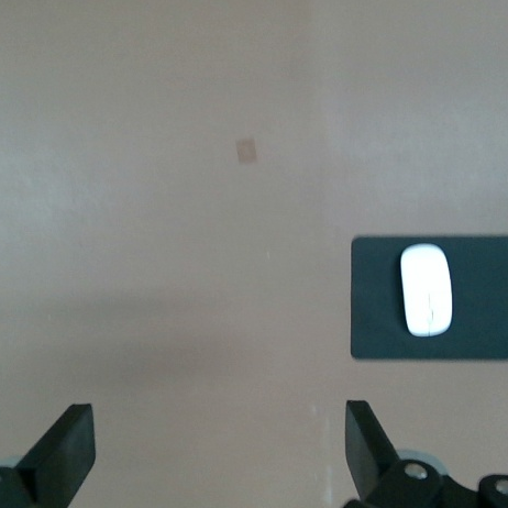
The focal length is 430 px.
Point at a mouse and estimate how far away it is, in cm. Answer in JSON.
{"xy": [427, 288], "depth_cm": 52.8}
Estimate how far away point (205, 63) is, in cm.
54.3
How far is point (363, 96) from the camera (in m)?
0.535
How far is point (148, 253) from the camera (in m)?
0.562
